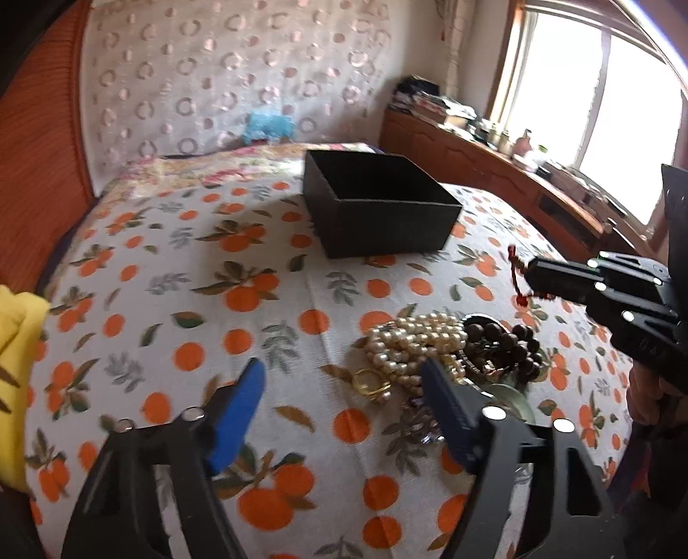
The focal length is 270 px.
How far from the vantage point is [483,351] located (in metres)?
0.16

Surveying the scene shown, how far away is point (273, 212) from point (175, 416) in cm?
21.3

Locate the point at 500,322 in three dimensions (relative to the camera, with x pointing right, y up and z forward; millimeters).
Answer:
(141, -26, 206)

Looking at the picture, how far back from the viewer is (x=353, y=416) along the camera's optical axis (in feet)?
0.45

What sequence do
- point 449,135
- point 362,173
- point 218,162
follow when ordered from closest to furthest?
point 362,173
point 218,162
point 449,135

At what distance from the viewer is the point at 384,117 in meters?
1.90

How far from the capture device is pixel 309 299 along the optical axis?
0.625 feet

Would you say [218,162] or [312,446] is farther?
[218,162]

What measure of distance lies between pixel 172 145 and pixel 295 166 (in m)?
1.20

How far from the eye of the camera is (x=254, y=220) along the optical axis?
0.811 ft

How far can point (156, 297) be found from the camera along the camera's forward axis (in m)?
0.17

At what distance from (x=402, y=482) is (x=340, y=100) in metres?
2.24

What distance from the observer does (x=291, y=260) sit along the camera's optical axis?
0.22m

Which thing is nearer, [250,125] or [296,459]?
[296,459]

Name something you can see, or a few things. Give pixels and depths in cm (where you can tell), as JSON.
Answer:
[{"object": "cord", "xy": [516, 275]}, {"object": "pearl necklace", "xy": [413, 344]}, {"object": "black open box", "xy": [379, 207], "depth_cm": 19.5}, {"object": "cluttered wooden sideboard", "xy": [495, 164], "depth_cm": 116.7}, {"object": "gold ring", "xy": [372, 385]}, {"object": "yellow cloth", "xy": [17, 336]}]

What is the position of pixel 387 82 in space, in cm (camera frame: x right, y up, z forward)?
(36.5, 174.2, 166.2)

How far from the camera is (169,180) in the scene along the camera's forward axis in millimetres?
891

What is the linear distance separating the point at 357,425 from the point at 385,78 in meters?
2.38
